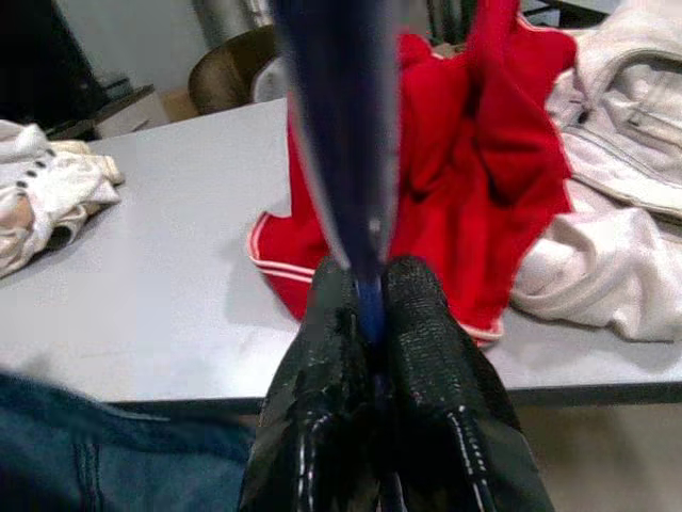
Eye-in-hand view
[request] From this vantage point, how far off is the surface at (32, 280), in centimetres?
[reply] 42.9 centimetres.
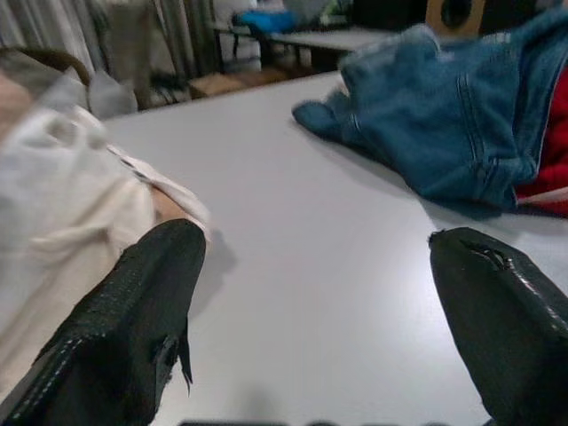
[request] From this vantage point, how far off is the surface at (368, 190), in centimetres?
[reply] 38.1 centimetres.
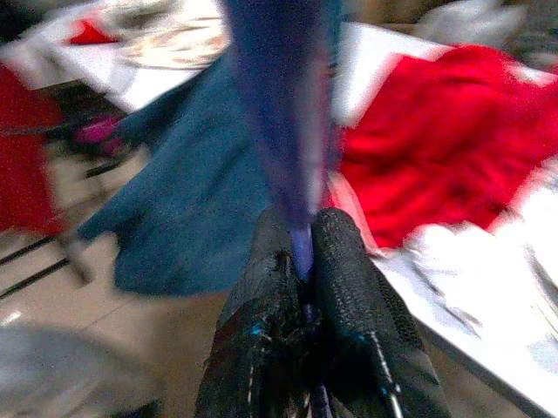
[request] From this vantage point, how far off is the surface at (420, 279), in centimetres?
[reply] 29.7 centimetres.
